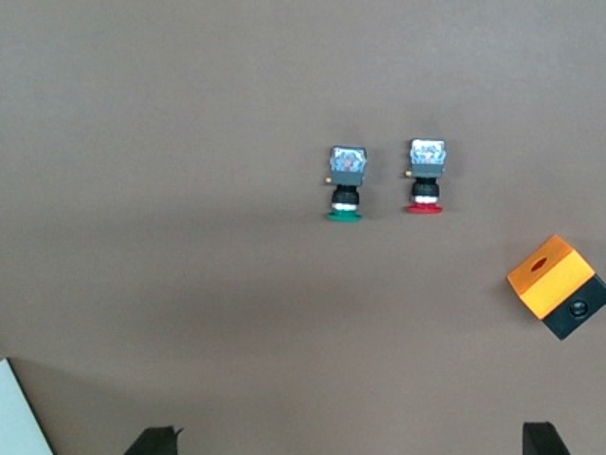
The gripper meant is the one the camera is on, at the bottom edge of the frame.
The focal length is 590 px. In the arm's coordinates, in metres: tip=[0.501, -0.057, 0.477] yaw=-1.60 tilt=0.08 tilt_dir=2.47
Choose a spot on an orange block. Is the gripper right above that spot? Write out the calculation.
Orange block: at (556, 270)
Spot straight below the gripper: (395, 196)
Offset right in the image ≈ 0.159 m
Offset up in the image ≈ -0.064 m
Image right, in the arm's axes = (cos(yaw), sin(yaw)) = (cos(-1.60), sin(-1.60)) = (-0.029, -1.000)
Image up, in the arm's axes = (-sin(yaw), cos(yaw)) = (1.000, -0.029)
Move = offset right × image right + offset up × image up = 0.159 × (-0.029, -1.000) + (-0.064) × (1.000, -0.029) = (-0.069, -0.157) m
Goal = tip + move = (0.501, -0.057) + (-0.069, -0.157) = (0.432, -0.214) m
Distance to move = √((-0.069)² + (-0.157)²) = 0.171 m
Lined up (within 0.02 m)? 0.171 ≥ 0.02, so no
